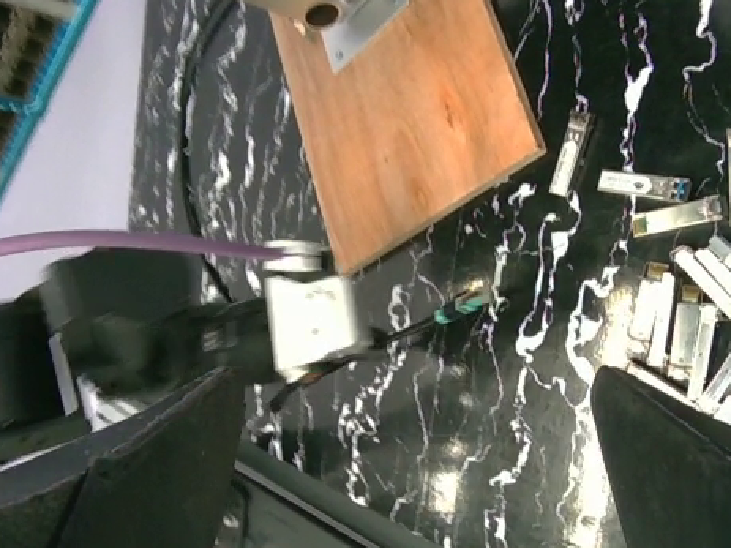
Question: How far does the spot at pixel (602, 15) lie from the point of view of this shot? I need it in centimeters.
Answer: The depth of the spot at pixel (602, 15) is 40.2 centimeters.

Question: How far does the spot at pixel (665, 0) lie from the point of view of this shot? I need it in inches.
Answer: Measured from the camera, the spot at pixel (665, 0) is 14.6 inches away.

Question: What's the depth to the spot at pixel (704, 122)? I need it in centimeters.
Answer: Measured from the camera, the spot at pixel (704, 122) is 35.2 centimeters away.

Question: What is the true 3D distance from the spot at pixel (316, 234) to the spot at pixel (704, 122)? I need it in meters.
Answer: The distance separating the spot at pixel (316, 234) and the spot at pixel (704, 122) is roughly 0.361 meters.

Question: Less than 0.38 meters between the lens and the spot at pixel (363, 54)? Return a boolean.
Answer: False

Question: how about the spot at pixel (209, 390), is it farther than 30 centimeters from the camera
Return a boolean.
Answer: False

